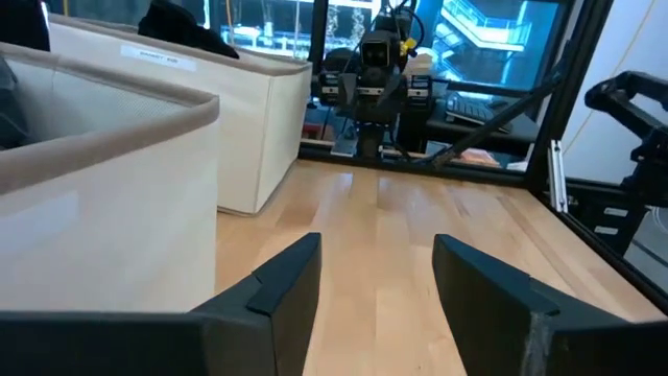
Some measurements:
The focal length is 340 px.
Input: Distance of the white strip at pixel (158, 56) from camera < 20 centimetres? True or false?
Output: false
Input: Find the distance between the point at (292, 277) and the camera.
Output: approx. 7.4 centimetres
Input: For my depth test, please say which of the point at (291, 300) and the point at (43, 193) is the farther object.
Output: the point at (43, 193)
